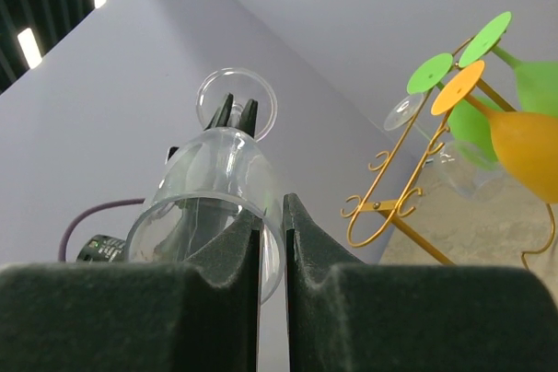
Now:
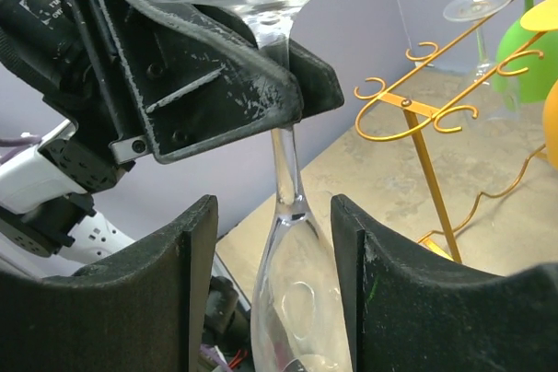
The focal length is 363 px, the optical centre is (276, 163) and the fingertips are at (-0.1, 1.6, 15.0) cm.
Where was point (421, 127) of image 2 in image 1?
[390, 219]
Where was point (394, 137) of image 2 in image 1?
[375, 235]
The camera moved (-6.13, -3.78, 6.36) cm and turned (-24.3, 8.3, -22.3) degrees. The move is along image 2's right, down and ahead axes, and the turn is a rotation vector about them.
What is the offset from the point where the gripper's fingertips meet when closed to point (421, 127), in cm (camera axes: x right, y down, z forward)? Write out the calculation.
In image 1: (390, 219)
Lens distortion: small
With the camera's turn undone = (390, 219) rotated by (24.3, -8.3, 22.3) degrees = (336, 95)
Disparity in x = 336 - 421 = -85 px
Pixels from centre = 336 - 276 = 60 px
Depth = (focal length * move right - pixels from centre * move ahead) / disparity = (363 * (-6.13) - 60 * 6.36) / (-85) = (-2225.19 - 381.6) / (-85) = -2606.79 / (-85) = 30.7 cm
Right of the camera = (x - centre x) * depth / focal length = (421 - 276) * 30.7 / 363 = 12.3 cm
Down from the camera = (y - centre y) * depth / focal length = (127 - 163) * 30.7 / 363 = -3.0 cm
From the fingertips = (right, down, depth) - fingertips = (12.3, -3.0, 30.7) - (-0.1, 1.6, 15.0) = (12.4, -4.6, 15.7) cm
Between the fingers? no
